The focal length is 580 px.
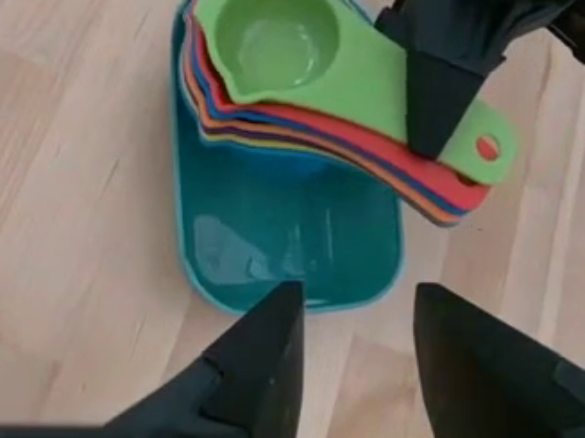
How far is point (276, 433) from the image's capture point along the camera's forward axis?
2.57 inches

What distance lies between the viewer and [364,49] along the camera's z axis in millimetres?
219

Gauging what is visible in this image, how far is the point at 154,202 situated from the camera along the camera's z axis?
29.6cm

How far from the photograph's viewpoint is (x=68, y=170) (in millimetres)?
283

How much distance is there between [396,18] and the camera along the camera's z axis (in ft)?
0.80

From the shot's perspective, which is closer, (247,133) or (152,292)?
(247,133)

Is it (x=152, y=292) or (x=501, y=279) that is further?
(x=501, y=279)

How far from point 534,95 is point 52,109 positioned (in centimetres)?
31.4

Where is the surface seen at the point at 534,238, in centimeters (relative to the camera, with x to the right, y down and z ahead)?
(16.2, 1.3, 38.2)

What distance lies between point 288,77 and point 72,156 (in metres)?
0.12

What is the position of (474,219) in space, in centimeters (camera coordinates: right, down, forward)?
(11.7, 0.0, 36.7)

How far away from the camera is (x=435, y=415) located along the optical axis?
90mm

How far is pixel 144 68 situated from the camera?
0.997 ft

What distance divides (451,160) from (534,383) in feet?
0.53

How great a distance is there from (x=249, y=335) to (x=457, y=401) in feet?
0.10

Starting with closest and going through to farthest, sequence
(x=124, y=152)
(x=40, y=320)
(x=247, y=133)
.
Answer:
(x=247, y=133)
(x=40, y=320)
(x=124, y=152)

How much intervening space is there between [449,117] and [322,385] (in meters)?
0.17

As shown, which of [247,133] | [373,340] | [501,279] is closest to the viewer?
[247,133]

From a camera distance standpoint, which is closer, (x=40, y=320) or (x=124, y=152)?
(x=40, y=320)

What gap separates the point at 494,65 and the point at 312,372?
185 millimetres

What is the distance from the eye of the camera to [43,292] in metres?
0.27

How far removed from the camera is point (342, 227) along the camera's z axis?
0.32 meters

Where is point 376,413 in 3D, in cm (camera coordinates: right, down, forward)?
(4.7, 10.9, 32.3)
